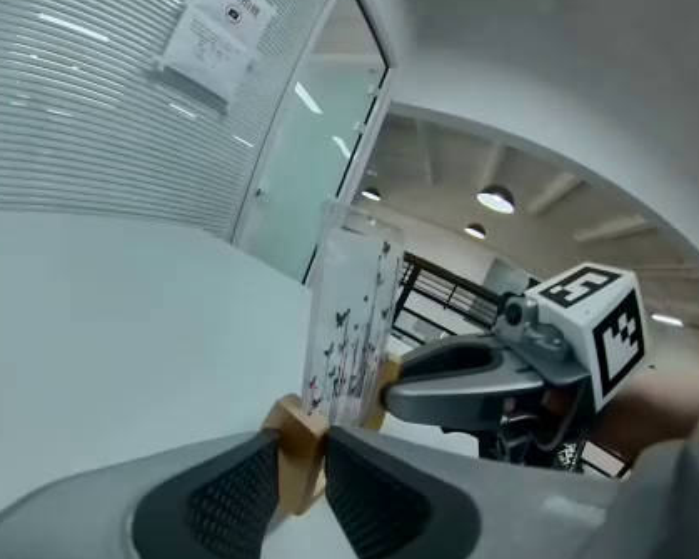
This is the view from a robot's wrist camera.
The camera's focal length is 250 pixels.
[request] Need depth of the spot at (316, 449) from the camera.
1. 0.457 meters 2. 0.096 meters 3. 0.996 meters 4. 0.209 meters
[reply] 2. 0.096 meters
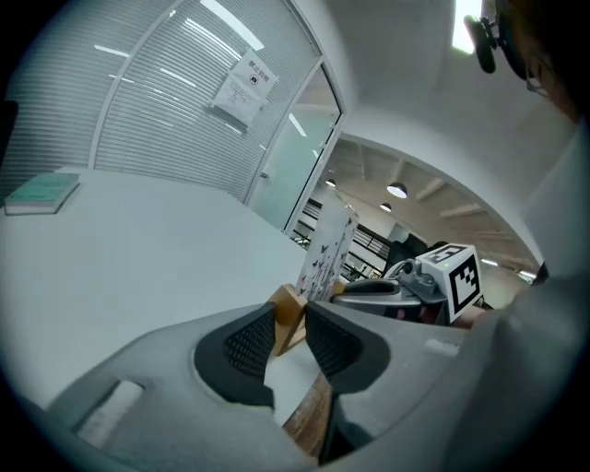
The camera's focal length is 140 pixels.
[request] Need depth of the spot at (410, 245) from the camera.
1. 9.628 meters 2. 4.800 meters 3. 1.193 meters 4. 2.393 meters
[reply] 3. 1.193 meters
